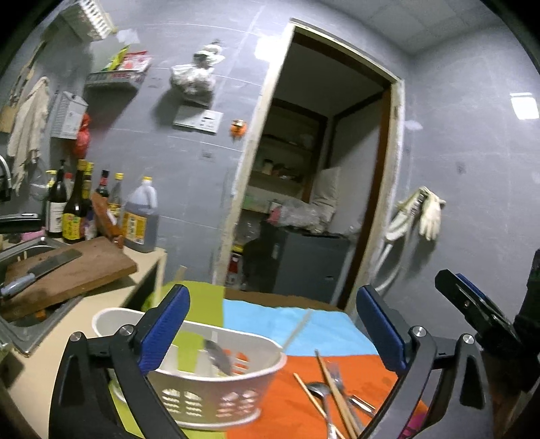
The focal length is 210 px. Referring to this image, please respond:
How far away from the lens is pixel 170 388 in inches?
4.74

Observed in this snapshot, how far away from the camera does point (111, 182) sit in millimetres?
603

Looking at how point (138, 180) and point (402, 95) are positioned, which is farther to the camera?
point (402, 95)

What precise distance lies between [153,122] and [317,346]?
2.834 feet

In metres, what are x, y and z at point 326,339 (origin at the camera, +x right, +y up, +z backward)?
(0.119, -0.241, -0.390)

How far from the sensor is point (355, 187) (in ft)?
4.654

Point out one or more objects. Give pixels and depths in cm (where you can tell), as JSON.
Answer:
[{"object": "spoon", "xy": [218, 355], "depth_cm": 16.5}, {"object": "counter", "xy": [84, 311]}, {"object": "striped cloth", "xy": [324, 326], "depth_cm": 44.2}, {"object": "cutting board", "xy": [71, 270]}, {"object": "white basket", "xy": [216, 398], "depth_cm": 13.4}]

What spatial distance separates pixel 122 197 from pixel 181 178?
0.825ft

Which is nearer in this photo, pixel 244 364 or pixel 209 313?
pixel 244 364

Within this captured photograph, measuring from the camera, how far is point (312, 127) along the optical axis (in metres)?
2.035

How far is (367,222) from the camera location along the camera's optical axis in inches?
39.83

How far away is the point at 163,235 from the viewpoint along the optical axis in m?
0.694

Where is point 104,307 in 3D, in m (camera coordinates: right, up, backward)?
(-0.316, -0.150, -0.276)

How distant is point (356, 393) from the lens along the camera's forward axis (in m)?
0.241

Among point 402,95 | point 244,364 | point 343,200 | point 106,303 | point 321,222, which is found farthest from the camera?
point 343,200

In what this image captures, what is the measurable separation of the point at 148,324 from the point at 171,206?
27.46 inches

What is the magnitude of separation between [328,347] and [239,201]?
575 mm

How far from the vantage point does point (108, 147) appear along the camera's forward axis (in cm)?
57.3
